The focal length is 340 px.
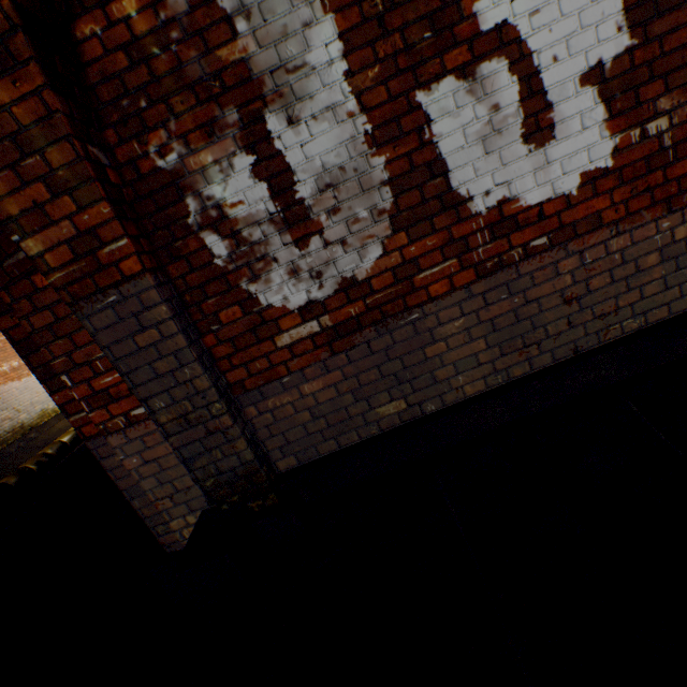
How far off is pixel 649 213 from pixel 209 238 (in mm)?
2620

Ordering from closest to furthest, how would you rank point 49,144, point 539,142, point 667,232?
point 49,144 < point 539,142 < point 667,232

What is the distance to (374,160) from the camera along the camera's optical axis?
1.92 meters

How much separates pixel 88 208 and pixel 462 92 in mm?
2027

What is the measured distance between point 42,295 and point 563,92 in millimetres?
3100

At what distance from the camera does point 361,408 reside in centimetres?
234

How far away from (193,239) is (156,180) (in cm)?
35

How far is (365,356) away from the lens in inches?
88.2

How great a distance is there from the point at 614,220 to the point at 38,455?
32.6 ft

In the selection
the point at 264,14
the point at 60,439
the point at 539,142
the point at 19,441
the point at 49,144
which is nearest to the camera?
the point at 49,144

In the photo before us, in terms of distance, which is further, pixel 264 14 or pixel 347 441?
pixel 347 441

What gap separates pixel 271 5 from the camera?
1704 mm

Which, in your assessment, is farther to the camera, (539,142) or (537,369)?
(537,369)

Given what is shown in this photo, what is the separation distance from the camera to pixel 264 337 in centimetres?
218

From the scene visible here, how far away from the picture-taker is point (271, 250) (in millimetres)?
2029

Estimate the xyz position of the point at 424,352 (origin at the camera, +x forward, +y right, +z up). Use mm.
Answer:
(2248, 530, -60)

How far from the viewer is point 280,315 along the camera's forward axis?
7.02ft

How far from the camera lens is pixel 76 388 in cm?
211

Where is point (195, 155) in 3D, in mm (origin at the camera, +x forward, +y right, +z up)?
(1874, -805, 1028)

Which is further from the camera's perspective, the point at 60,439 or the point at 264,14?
the point at 60,439

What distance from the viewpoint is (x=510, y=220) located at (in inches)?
80.2

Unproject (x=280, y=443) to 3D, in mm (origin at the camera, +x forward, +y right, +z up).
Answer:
(2395, -438, -700)

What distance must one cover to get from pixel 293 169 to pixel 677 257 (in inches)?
94.9
